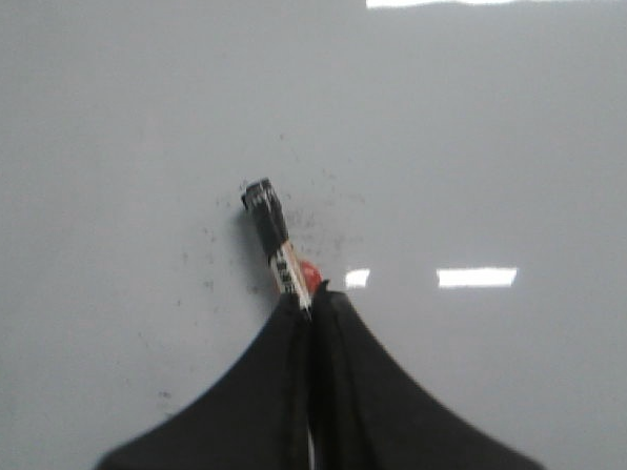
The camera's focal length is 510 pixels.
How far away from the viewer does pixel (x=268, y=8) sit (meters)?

It's roughly 0.359 m from the lens.

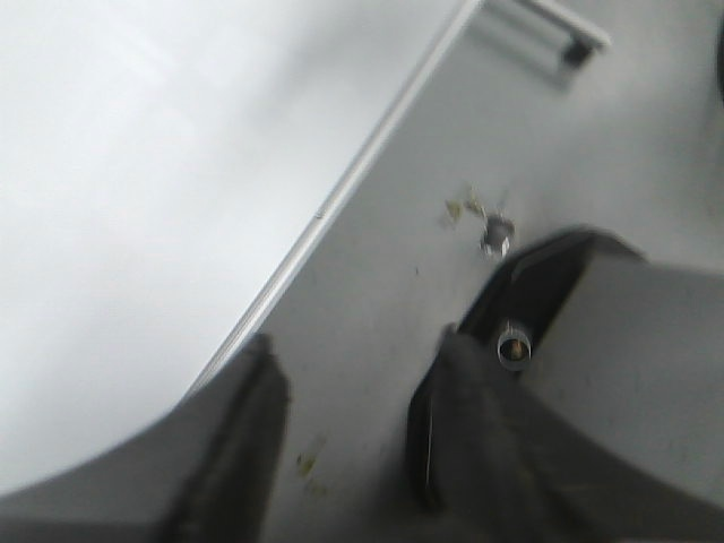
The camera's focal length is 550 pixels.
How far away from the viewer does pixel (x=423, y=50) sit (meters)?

It's roughly 0.378 m from the lens.

